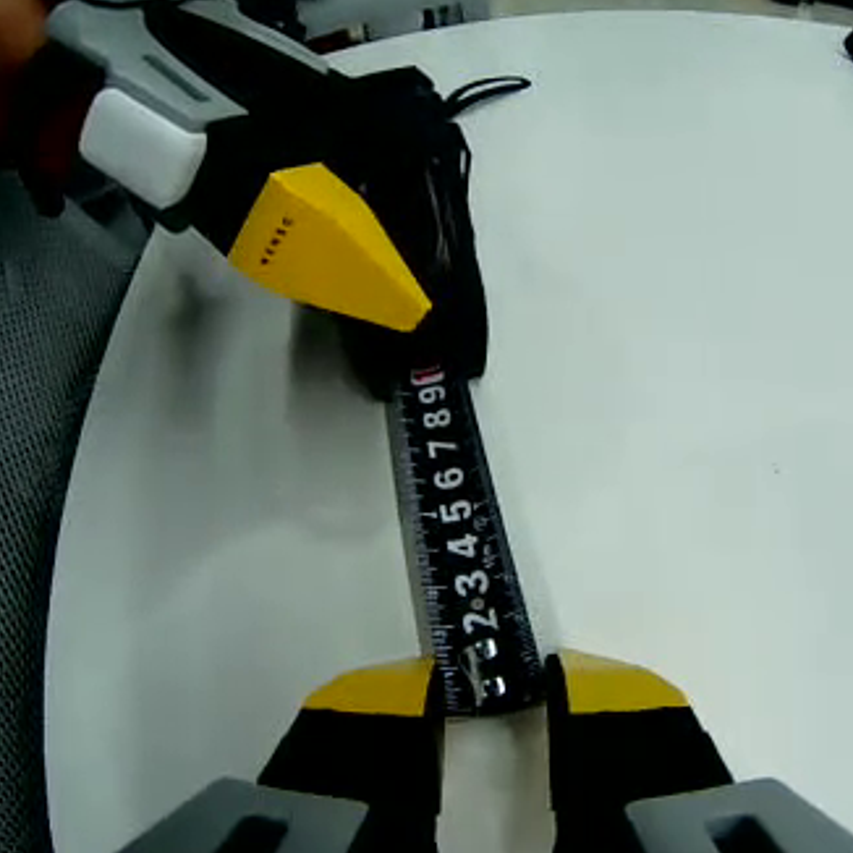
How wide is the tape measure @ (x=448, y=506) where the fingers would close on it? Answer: Best guess: 24 mm.
